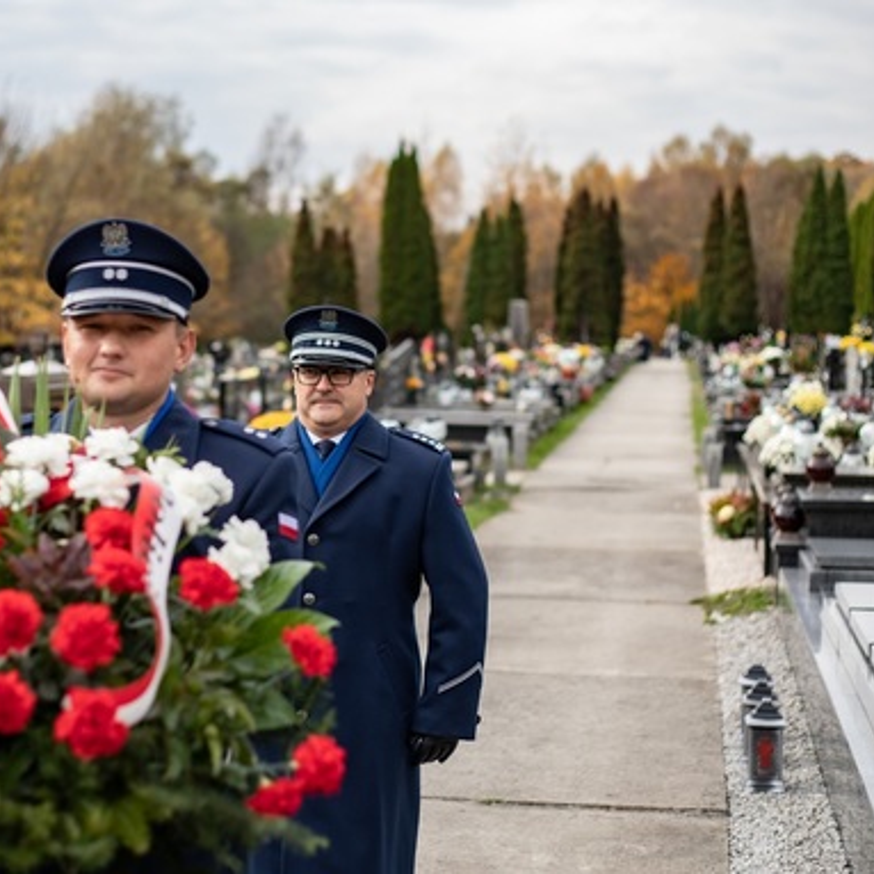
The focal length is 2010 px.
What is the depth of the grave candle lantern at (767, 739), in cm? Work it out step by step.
Edges: (765, 699), (765, 791)
Physical size ≈ 38.8 cm
Size in pixels = 791 - 699 = 92 px
Distance = focal length · physical size / size in pixels = 2010 · 38.8 / 92 = 847.7 cm
